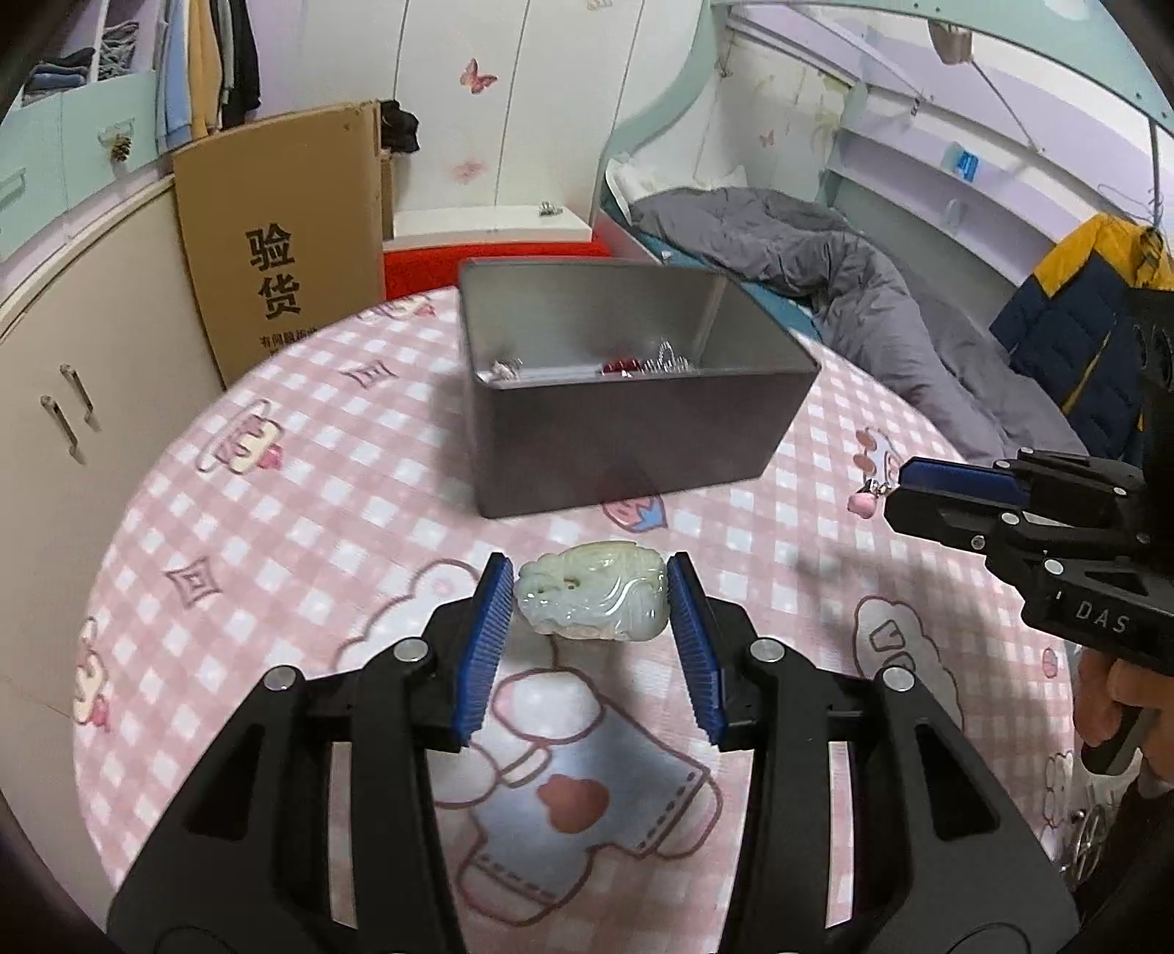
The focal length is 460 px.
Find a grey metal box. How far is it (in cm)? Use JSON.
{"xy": [624, 432], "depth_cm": 15.7}
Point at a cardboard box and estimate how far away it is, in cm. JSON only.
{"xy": [279, 242], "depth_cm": 69.2}
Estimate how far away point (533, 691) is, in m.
0.133
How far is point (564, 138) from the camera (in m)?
1.339
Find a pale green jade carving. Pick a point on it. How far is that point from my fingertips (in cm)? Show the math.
Where the fingertips would meet: at (590, 571), depth: about 13.1 cm
Pale green jade carving: at (593, 600), depth: about 11.6 cm
Ahead = object depth - fingertip depth = 11.6 - 13.1 = -1.5 cm
Right of the fingertips: about 0.1 cm
Down from the fingertips: about 0.4 cm
Distance = sqrt(ahead^2 + right^2 + down^2) = sqrt((-1.5)^2 + 0.1^2 + 0.4^2) = 1.6 cm
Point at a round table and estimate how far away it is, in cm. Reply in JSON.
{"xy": [220, 529], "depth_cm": 14.5}
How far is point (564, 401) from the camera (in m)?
0.137
